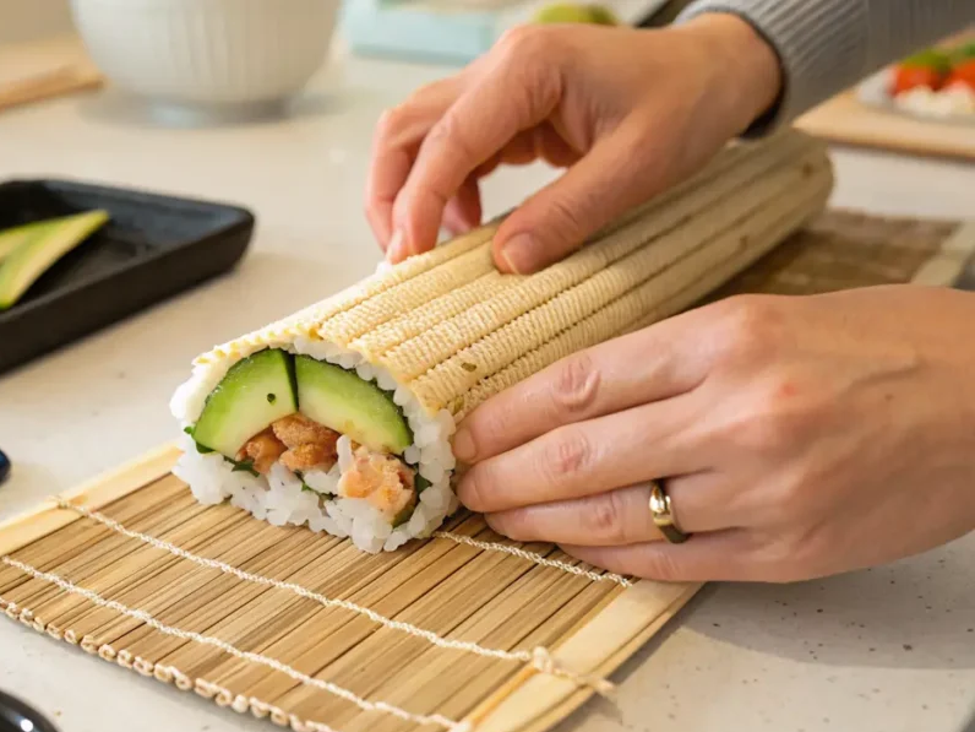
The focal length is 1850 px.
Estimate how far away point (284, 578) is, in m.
0.509
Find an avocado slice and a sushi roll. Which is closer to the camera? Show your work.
Avocado slice: at (37, 258), depth ~ 69.6 cm
Sushi roll: at (457, 348), depth ~ 52.9 cm
Compare the depths: 52.9 < 69.6
Closer to the camera: sushi roll
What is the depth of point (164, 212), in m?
0.740
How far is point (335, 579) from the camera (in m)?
0.508
